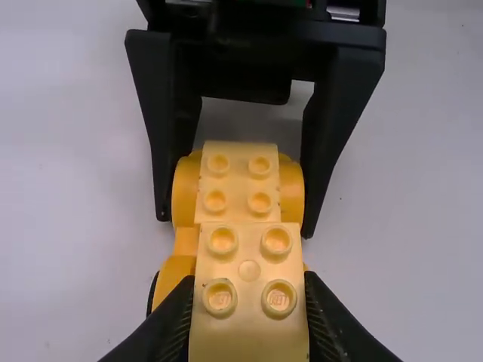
- Am I, at my fingertips, closer than 3 cm to the yellow four-stud block located at (248, 264)?
1) Yes 2) No
- 1) Yes
